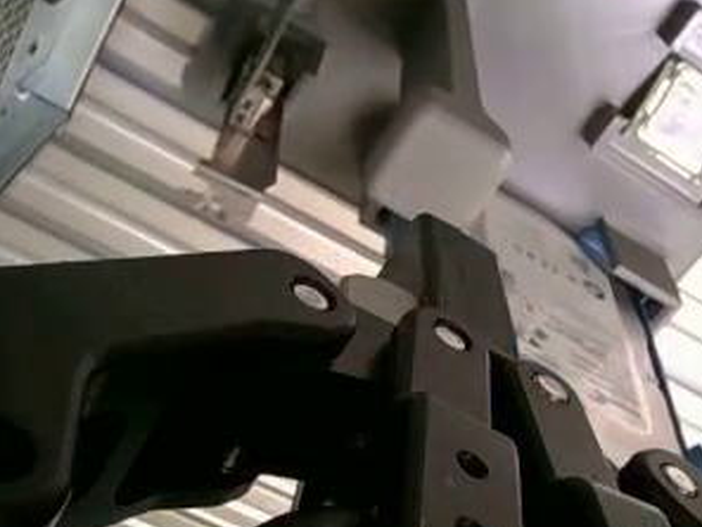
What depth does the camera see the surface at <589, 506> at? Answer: The camera sees the surface at <589, 506> at a depth of 9.4 centimetres.
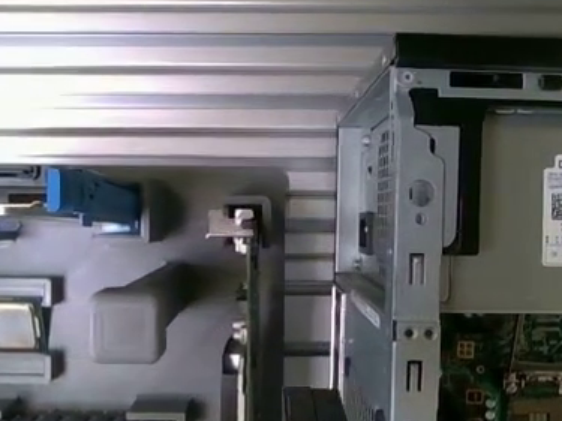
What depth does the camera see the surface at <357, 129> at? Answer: The camera sees the surface at <357, 129> at a depth of 36.4 centimetres.
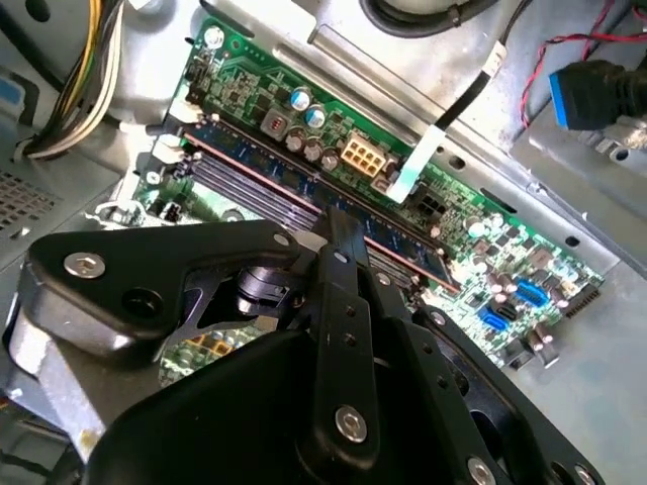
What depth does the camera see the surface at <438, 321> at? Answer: The camera sees the surface at <438, 321> at a depth of 11.5 centimetres.
